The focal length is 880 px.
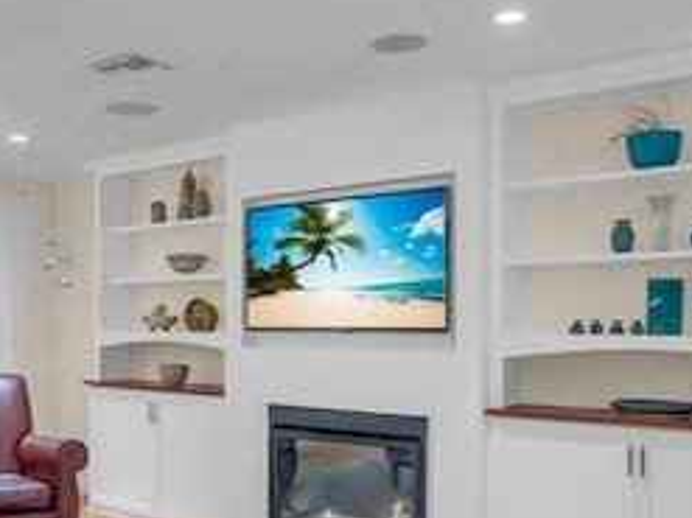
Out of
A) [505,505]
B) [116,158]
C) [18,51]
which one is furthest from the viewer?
[116,158]

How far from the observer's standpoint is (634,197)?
420 cm

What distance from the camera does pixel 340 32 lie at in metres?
3.35

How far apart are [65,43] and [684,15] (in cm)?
219

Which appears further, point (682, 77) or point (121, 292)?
point (121, 292)

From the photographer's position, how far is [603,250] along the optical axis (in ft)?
13.9

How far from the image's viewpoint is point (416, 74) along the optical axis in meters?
3.97

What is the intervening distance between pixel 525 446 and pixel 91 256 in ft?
11.3

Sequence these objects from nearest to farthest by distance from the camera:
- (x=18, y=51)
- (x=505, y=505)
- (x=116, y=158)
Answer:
(x=18, y=51) < (x=505, y=505) < (x=116, y=158)

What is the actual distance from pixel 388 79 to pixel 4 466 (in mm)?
2763

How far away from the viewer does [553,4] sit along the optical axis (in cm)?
319

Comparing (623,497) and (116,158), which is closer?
(623,497)

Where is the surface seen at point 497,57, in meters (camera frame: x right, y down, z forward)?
(0.57, -0.79, 3.77)

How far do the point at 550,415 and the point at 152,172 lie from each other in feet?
9.89

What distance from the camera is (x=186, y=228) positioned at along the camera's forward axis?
5.54 m

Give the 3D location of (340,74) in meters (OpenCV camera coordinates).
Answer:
(-0.05, -0.78, 3.90)

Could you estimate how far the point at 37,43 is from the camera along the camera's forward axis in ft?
10.7

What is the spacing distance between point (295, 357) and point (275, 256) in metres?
0.55

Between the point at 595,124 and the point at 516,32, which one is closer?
the point at 516,32

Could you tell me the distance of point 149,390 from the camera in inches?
206

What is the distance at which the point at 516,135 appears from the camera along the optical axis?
4.36 meters

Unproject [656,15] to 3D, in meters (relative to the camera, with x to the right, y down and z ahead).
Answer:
(1.02, -0.82, 3.36)

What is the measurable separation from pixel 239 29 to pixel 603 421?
215cm
